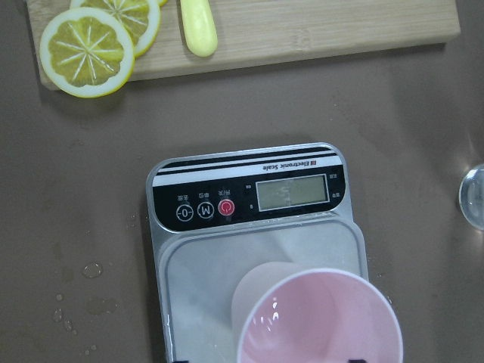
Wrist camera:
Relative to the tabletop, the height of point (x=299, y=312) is 0.049 m.
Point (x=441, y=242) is 0.000 m above the tabletop.
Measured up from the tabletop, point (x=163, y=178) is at 0.021 m.
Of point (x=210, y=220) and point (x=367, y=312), point (x=210, y=220) is lower.
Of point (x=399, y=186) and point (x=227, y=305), point (x=399, y=186) is lower.
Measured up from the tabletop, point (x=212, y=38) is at 0.025 m.
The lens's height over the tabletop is 0.267 m.
